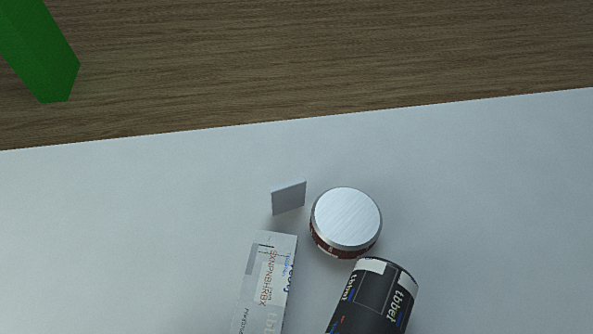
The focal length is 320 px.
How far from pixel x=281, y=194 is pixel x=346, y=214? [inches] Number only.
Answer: 3.2
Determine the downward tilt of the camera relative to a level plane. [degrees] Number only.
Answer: 54
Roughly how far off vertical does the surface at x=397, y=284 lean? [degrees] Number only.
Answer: 75
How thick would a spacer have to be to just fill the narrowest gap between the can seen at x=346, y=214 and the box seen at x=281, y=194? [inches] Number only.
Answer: 0.6
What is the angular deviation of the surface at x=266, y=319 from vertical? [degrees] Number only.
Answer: 90
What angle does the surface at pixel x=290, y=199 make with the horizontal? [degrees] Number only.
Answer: 90
